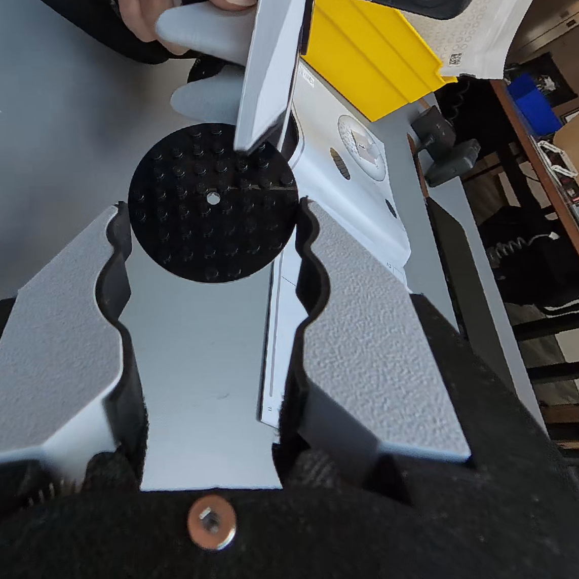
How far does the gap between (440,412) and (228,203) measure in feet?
0.324

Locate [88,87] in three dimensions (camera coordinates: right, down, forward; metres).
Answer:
(-0.116, -0.116, 0.206)

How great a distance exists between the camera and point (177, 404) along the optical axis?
0.193m

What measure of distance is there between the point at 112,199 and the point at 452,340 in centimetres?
17.4

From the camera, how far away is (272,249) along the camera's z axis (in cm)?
14.9

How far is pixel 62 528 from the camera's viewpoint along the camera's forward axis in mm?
50

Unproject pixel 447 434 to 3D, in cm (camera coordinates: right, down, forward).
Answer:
(2.3, 2.2, 7.3)

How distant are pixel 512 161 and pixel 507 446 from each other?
229.0 cm

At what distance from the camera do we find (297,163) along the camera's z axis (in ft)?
1.090

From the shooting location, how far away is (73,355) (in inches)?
2.88

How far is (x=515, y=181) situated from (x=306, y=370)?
2198 millimetres

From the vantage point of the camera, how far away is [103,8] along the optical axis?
0.209 metres

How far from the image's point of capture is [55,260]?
0.309ft

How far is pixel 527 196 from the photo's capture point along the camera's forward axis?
1.936 meters

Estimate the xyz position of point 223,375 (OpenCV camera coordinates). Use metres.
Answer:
(-0.037, 0.044, 0.219)

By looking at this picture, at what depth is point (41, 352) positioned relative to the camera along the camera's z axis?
73mm
